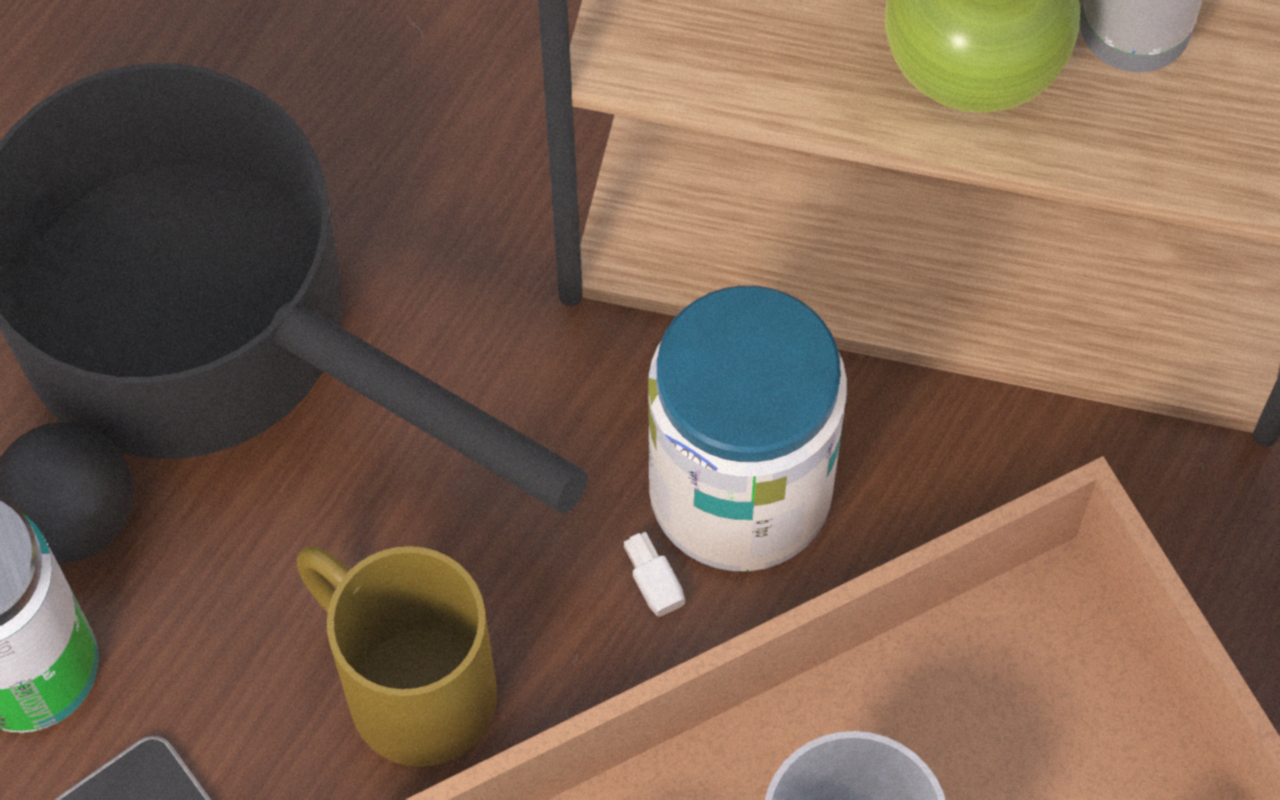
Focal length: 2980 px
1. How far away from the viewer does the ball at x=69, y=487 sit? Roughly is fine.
approx. 1.4 m
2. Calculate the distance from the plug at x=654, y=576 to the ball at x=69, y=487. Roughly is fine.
approx. 0.3 m
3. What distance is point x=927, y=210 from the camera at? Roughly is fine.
approx. 1.5 m
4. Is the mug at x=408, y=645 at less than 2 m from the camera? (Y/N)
Y
